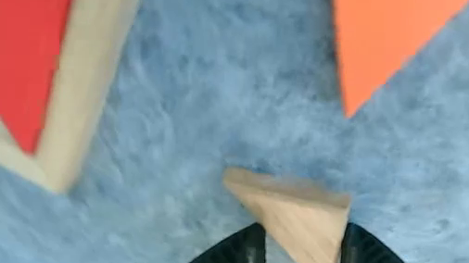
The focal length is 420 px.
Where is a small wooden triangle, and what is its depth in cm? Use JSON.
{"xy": [295, 219], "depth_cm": 11.2}
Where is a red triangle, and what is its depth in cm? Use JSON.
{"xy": [28, 20], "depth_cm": 9.0}
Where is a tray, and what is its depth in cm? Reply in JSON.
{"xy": [91, 76], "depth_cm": 9.6}
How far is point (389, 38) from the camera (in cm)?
8.1
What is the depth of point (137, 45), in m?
0.099
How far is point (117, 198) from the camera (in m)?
0.128
